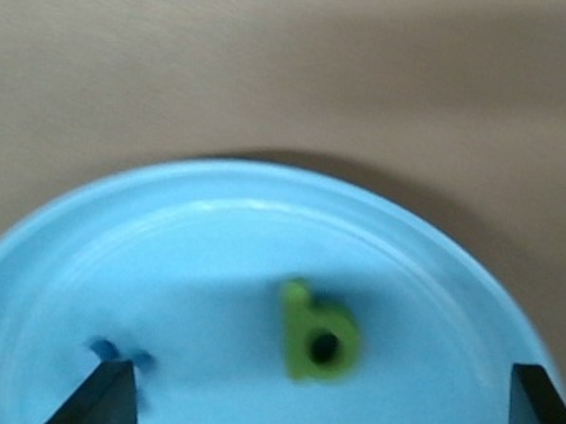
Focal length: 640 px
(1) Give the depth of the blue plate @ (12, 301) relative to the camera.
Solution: Looks like 21.3 cm.
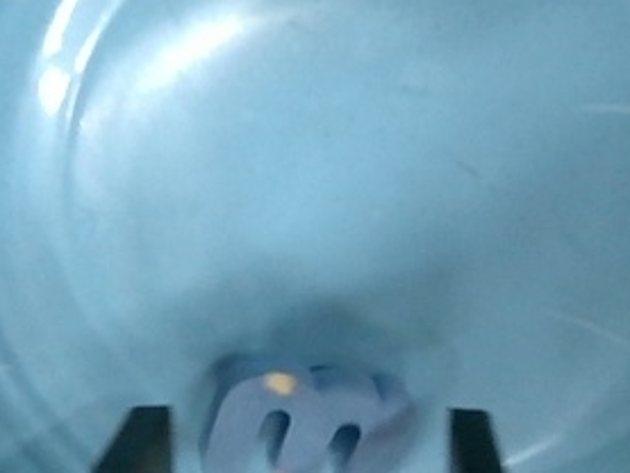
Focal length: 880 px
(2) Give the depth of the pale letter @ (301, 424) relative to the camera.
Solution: Looks like 17.1 cm.
